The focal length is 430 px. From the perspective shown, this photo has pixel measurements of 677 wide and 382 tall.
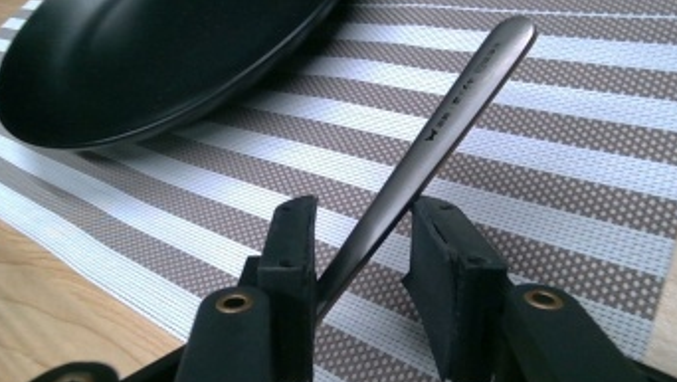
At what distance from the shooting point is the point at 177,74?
206 millimetres

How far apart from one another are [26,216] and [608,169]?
0.236 m

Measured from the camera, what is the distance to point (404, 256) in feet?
0.422

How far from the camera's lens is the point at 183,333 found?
0.137m

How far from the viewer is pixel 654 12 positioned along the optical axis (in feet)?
0.482

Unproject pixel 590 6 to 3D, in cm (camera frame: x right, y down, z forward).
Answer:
(9.1, -6.6, 15.7)

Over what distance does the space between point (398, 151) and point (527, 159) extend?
1.61 inches

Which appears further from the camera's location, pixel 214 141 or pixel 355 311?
pixel 214 141

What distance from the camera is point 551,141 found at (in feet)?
0.439

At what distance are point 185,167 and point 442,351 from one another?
0.452ft

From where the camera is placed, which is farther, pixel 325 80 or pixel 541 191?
pixel 325 80

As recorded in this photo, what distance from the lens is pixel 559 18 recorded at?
6.25 inches

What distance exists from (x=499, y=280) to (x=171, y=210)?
136 millimetres

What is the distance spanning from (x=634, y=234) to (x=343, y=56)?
0.410ft

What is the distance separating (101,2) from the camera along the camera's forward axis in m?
0.265

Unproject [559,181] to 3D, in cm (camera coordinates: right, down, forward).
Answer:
(6.4, -0.3, 12.6)

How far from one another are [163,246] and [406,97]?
0.352 ft

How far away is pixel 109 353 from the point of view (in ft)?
0.469

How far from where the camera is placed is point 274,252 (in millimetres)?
76

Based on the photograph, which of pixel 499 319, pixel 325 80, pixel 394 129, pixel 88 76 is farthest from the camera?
pixel 88 76

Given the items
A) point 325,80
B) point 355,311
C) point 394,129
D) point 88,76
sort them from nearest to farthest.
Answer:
point 355,311, point 394,129, point 325,80, point 88,76

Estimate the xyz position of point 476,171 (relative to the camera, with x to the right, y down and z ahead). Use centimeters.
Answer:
(4.3, -0.6, 13.6)

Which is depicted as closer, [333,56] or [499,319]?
[499,319]
